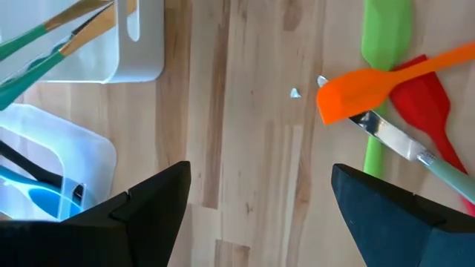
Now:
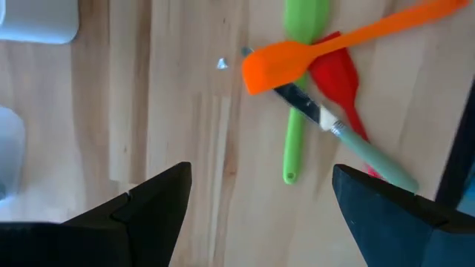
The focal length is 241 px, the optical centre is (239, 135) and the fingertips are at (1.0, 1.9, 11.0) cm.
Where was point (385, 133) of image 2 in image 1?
out of view
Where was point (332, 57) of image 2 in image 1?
[417, 83]
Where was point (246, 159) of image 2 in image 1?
[319, 188]
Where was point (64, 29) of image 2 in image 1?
[151, 69]
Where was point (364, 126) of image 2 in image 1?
[459, 156]
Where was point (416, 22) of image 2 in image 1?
out of view
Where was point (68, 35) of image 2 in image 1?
[155, 74]
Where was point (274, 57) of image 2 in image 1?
[350, 85]
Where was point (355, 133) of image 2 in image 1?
[448, 163]
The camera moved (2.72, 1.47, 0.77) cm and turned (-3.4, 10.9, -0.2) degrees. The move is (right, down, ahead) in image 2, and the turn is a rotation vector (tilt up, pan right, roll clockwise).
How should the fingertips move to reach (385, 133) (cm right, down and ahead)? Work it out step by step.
In image 1: out of view, so can't triangulate
Depth by eye ≈ 24.0 cm
Right of the camera ≈ 14.7 cm
Down from the camera ≈ -0.2 cm
Offset = (right, down, depth) - fingertips = (14.7, -0.2, 24.0) - (1.0, 1.9, 11.0) = (13.7, -2.1, 13.0) cm
If I closed now, would that point be between the fingertips? no
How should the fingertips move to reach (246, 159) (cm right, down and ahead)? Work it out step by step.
In image 1: (319, 188)
Lens distortion: small
Corrected for the turn = (319, 188) rotated by (3.4, -10.9, 0.2) degrees = (270, 171)
Shift in x = 270 - 246 = 24 px
Pixels from centre = 270 - 239 = 31 px
Depth = (focal length * move right - pixels from centre * move ahead) / shift = (241 * 2.72 - 31 * 0.77) / 24 = (655.52 - 23.87) / 24 = 631.65 / 24 = 26.3 cm
Right of the camera = (x - centre x) * depth / focal length = (246 - 239) * 26.3 / 241 = 0.8 cm
Down from the camera = (y - centre y) * depth / focal length = (159 - 135) * 26.3 / 241 = 2.6 cm
Offset = (right, down, depth) - fingertips = (0.8, 2.6, 26.3) - (1.0, 1.9, 11.0) = (-0.2, 0.7, 15.3) cm
If I closed now, would that point be between the fingertips? no
